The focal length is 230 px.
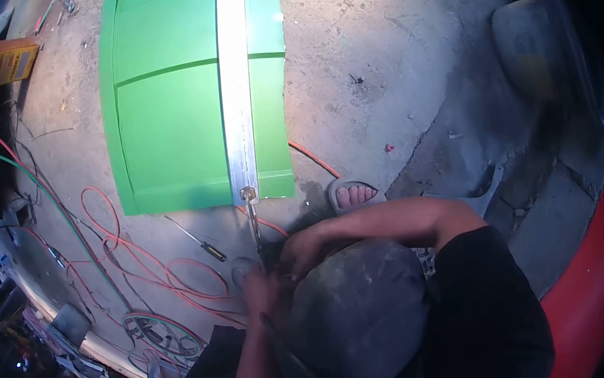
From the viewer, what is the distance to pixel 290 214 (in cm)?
55.5

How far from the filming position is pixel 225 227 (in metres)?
0.56

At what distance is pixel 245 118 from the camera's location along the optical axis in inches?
14.44

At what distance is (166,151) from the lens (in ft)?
1.22

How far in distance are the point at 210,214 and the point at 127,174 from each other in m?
0.24

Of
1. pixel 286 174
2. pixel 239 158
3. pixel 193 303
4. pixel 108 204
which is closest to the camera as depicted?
pixel 239 158

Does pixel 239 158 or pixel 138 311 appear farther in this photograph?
pixel 138 311

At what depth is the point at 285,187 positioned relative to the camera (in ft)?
1.47

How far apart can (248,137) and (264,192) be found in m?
0.12

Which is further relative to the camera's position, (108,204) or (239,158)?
(108,204)

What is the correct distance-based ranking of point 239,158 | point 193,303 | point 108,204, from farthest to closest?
point 193,303 > point 108,204 > point 239,158

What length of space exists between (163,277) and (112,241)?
0.23m

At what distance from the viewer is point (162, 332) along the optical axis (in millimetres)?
808

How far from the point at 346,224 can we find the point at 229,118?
10.50 inches

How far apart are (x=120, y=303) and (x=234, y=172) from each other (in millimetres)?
1003

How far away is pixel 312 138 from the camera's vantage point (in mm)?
486

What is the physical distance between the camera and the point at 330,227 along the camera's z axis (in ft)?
1.30

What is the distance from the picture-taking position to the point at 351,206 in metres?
0.50

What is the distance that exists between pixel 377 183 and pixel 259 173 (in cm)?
26.6

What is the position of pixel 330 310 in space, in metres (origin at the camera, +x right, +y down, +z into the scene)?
(0.023, 0.089, 0.154)

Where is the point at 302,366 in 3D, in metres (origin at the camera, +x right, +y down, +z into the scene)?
(0.004, 0.121, 0.125)

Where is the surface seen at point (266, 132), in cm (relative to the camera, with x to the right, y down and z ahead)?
(-6.4, -10.4, 41.1)
